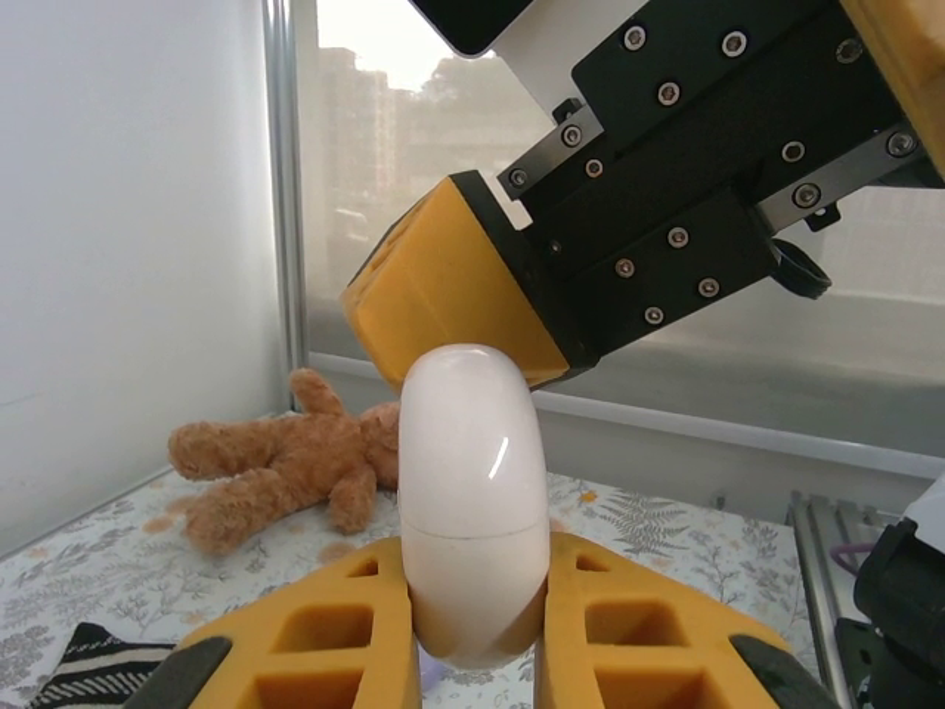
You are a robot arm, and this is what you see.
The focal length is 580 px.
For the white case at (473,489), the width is 20 mm.
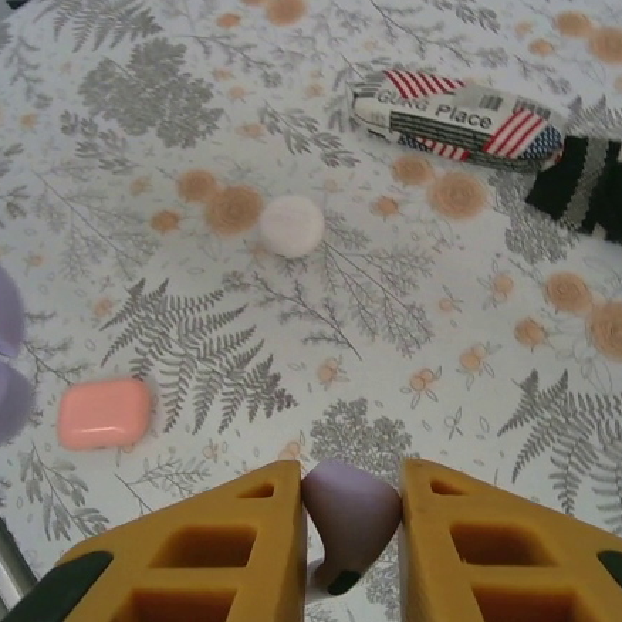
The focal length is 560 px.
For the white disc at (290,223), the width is 49 mm.
